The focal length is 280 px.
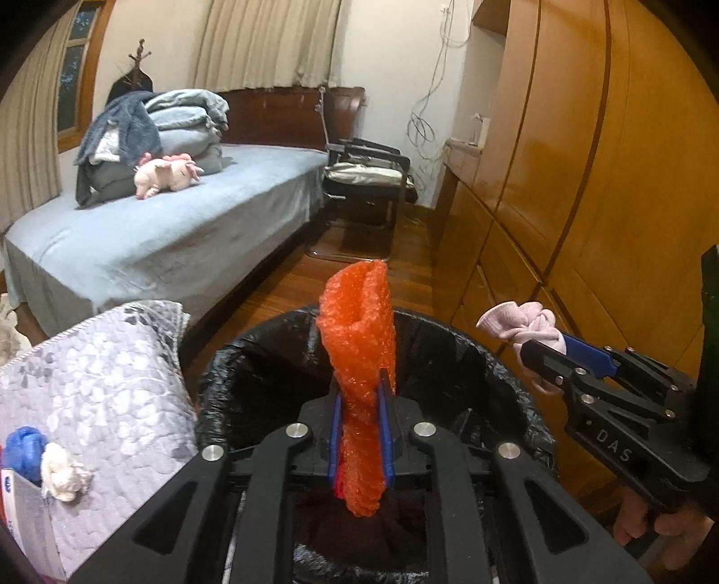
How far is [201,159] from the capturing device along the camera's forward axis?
102.4cm

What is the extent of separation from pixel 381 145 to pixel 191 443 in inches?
70.72

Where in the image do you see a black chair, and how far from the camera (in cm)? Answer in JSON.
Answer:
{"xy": [369, 175], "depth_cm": 125.8}

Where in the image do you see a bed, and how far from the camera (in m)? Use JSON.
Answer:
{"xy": [171, 234], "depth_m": 0.596}

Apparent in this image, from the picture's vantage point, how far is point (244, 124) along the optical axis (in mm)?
1865

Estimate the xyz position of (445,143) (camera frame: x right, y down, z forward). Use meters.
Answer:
(0.663, -1.258, 1.785)

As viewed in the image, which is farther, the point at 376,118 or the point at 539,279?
the point at 376,118

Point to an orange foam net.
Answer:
(360, 324)

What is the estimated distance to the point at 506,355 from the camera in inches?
19.14

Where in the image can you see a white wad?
(63,476)

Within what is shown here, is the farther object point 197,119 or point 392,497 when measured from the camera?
point 197,119

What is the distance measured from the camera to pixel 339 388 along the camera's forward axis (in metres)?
0.104

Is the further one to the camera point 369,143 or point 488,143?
point 369,143

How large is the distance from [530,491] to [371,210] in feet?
6.496

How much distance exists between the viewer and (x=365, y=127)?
1860mm

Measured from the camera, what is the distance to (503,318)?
17.2cm

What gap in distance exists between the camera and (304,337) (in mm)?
311

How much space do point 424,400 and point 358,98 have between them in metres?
2.194

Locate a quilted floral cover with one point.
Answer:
(104, 387)

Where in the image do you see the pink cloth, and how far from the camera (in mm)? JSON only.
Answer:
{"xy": [526, 321], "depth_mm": 165}

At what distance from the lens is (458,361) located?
34.1cm

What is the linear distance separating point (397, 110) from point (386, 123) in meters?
0.146

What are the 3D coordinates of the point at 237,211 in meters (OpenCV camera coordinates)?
(-0.434, -0.337, 0.872)
